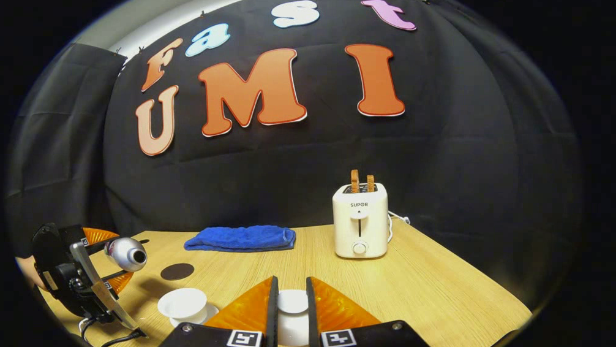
Which object lies further away from the lens, point (x=280, y=84) or point (x=146, y=289)?
A. point (x=146, y=289)
B. point (x=280, y=84)
Answer: B
Is point (x=323, y=234) nearer the camera than point (x=152, y=299), or is it the reverse?
A. point (x=323, y=234)
B. point (x=152, y=299)
Answer: B
how far is point (x=278, y=172) from point (x=166, y=209) in real life
A. 1.31 meters
B. 0.52 meters
C. 0.83 meters
D. 2.08 meters
Answer: B
How far is point (x=166, y=209) from me, looking through this camera?
A. 2.87 meters
B. 0.65 meters
C. 1.36 meters
D. 0.31 meters
Answer: B
How far back from the lens is point (x=260, y=224)?
A. 0.35 meters
B. 0.64 meters
Answer: B
Please report the distance between the lens and point (x=278, y=172).
A. 0.99 meters
B. 0.61 meters
Answer: B
Not the pixel distance, the real one: how far is point (x=146, y=289) from point (x=152, y=299)?
A. 0.04 meters
B. 0.05 meters
Answer: B
Estimate, in the real 3D scene, the distance from point (x=260, y=224) to point (x=323, y=234).
A. 0.23 meters
B. 0.14 meters
Answer: A
